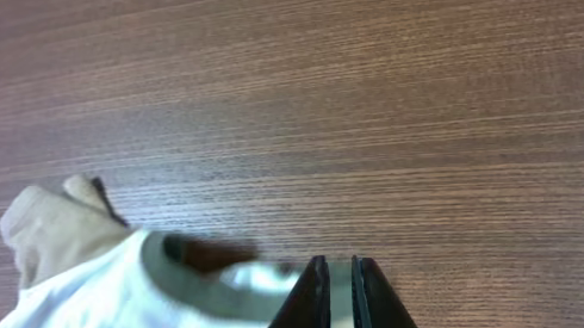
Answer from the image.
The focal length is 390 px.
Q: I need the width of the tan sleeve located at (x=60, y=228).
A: 0.068 m
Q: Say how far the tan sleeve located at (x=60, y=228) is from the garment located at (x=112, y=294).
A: 0.066 m
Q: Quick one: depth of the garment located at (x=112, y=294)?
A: 0.202 m
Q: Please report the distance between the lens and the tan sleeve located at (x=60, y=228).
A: 0.234 m
